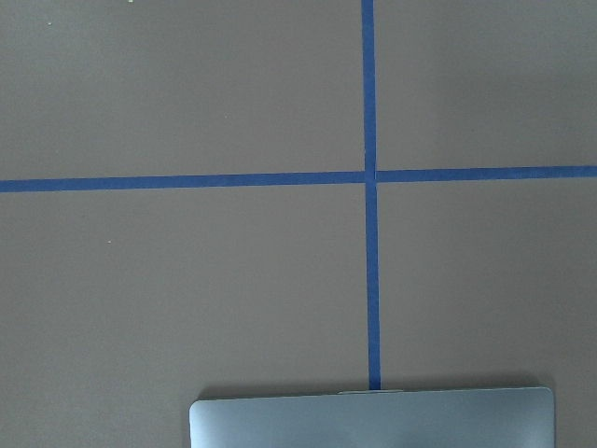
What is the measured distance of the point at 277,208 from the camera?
1.218 ft

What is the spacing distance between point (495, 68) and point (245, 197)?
0.782 ft

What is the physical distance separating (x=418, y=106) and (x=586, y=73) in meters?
0.14

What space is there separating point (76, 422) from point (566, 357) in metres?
0.43

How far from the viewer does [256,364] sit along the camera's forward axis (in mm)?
376

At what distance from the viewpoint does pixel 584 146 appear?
14.48 inches

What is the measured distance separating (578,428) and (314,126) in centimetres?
35.1

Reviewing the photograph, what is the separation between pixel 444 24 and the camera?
0.36m

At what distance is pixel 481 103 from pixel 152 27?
0.29 metres

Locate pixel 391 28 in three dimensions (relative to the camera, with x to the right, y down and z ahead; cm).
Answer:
(7.8, -16.6, 36.5)

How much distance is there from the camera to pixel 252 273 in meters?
0.37

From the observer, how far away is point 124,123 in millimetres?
369

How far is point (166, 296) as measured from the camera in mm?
375

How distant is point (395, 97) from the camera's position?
0.37 meters

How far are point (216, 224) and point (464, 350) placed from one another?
0.24m

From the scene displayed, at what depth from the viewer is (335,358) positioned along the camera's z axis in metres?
0.38

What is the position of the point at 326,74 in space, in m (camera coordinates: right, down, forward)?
(0.023, -0.128, 0.367)

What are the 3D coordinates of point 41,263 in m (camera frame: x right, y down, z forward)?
(-0.223, 0.033, 0.374)
